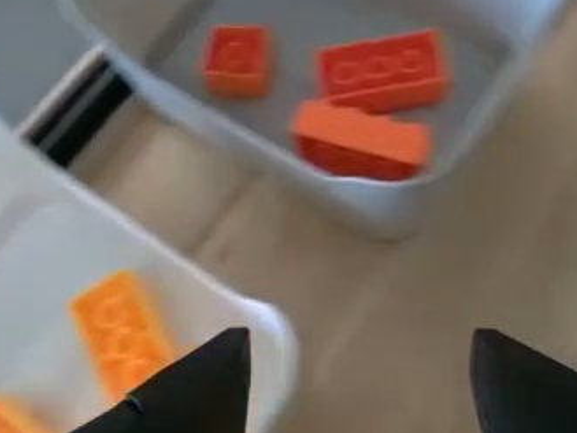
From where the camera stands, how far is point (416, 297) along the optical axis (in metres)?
0.266

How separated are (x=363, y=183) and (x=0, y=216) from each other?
202 mm

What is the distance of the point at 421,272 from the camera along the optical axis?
0.270 m

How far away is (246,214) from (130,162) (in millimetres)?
76

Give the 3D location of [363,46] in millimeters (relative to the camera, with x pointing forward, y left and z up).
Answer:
(299, -39, 87)

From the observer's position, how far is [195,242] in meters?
0.296

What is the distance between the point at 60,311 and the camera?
0.951 feet

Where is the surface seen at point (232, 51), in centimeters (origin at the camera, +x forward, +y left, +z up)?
(31.1, 2.9, 8.7)

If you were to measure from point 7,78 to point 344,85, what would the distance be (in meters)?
1.522

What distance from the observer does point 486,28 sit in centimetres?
29.8

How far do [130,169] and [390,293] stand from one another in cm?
15.8

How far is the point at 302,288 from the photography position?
0.277 m

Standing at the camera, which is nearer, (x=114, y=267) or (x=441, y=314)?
(x=441, y=314)

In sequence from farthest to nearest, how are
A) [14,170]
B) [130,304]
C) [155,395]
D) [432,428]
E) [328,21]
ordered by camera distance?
1. [328,21]
2. [14,170]
3. [130,304]
4. [432,428]
5. [155,395]

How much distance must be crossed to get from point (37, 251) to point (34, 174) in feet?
0.141

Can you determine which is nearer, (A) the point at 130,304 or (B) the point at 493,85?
(A) the point at 130,304

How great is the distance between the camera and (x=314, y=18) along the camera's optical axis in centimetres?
33.6

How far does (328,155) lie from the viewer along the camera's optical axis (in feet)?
0.898

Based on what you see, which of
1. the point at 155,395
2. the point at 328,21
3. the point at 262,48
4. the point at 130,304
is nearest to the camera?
the point at 155,395

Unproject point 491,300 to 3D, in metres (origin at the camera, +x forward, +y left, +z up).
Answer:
(0.259, -0.095, -0.040)

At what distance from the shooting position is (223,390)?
0.082 metres

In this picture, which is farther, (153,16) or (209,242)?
(153,16)

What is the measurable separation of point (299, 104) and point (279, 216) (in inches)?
2.55
